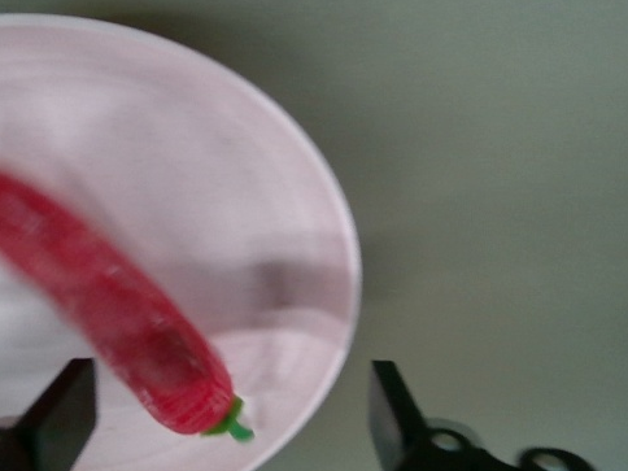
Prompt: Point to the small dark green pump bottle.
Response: I can't find the small dark green pump bottle in this picture.

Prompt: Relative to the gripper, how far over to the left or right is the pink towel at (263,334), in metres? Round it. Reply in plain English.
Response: I can't answer that: there isn't a pink towel in the photo.

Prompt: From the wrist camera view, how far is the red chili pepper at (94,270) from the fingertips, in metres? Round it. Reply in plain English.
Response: Distance is 0.06 m.

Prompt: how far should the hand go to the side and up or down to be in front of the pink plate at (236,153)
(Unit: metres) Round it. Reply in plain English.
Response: Just 0.00 m to the right and 0.07 m up.

